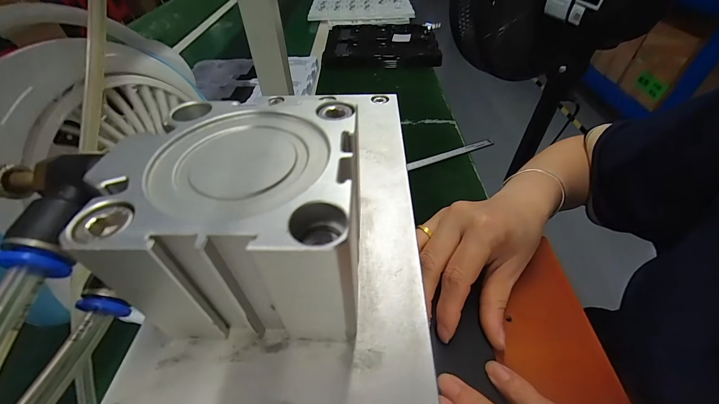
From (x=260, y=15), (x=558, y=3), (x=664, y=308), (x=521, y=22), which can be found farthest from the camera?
(x=521, y=22)

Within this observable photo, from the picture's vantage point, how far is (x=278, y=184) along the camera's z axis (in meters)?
0.066

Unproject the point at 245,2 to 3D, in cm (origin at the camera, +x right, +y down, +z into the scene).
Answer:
(-13.8, -24.2, 36.9)

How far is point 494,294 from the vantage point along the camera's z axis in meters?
0.210

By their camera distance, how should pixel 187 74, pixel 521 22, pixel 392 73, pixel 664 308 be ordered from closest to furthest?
pixel 664 308
pixel 187 74
pixel 521 22
pixel 392 73

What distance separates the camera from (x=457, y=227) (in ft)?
0.690

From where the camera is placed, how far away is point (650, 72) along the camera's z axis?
1.584 meters

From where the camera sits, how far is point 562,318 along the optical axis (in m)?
0.232

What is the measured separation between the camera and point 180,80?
1.027ft

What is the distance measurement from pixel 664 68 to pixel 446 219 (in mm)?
2086

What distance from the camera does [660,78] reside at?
5.098 ft

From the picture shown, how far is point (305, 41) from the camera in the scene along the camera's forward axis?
1116 millimetres

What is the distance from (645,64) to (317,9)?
1.694m

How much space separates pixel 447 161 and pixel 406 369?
48.0 centimetres

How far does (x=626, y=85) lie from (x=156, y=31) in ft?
7.448

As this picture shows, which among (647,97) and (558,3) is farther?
(647,97)

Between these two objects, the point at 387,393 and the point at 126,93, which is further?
the point at 126,93

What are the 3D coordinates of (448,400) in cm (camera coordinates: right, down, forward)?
(5.0, 11.1, 17.1)

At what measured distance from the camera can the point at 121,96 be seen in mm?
249

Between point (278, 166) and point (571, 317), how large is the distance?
258 mm

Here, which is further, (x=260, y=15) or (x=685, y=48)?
(x=685, y=48)

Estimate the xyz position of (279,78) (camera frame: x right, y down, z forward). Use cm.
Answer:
(-11.7, -18.1, 44.5)

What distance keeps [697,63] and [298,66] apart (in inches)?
71.80
